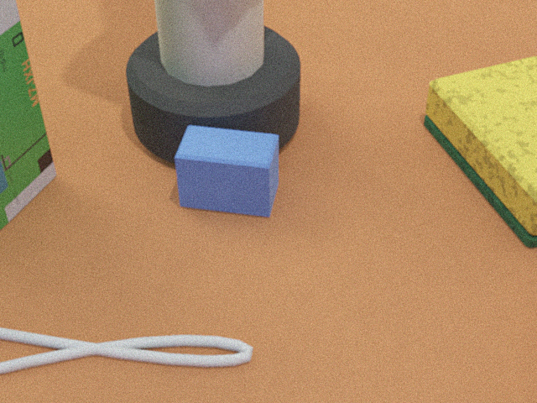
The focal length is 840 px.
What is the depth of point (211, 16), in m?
0.321
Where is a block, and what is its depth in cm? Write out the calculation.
Position in the image: (227, 170)
Opposite edges: (175, 165), (278, 176)
Size in pixels = sqrt((278 - 175)^2 + (176 - 165)^2) = 104 px
Actual size: about 4.1 cm
Distance from the camera = focal length * actual size / size in pixels = 840 * 4.1 / 104 = 33.1 cm
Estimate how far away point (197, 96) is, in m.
0.337
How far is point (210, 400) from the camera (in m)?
0.271
